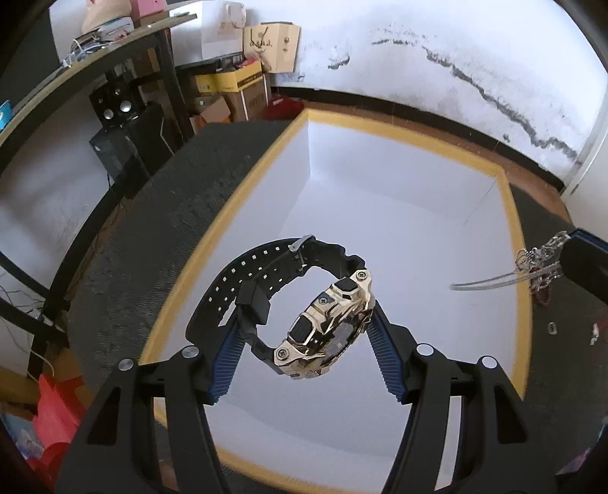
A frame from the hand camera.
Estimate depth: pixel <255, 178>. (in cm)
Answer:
18.4 cm
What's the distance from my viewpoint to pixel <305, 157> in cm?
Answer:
27.8 cm
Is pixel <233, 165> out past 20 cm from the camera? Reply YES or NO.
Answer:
YES
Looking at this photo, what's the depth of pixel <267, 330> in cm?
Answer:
21.6 cm
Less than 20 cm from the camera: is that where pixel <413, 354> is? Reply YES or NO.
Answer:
YES
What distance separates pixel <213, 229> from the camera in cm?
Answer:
15.1 cm
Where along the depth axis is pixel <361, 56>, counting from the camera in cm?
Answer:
102.5 cm
